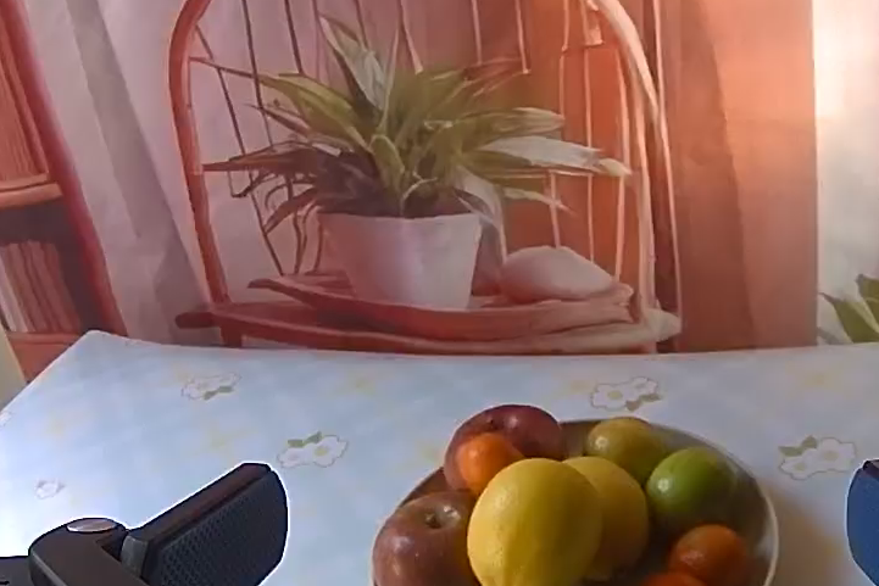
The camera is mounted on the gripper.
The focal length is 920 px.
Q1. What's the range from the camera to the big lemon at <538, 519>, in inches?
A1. 14.0 in

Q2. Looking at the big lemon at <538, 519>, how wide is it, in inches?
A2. 2.4 in

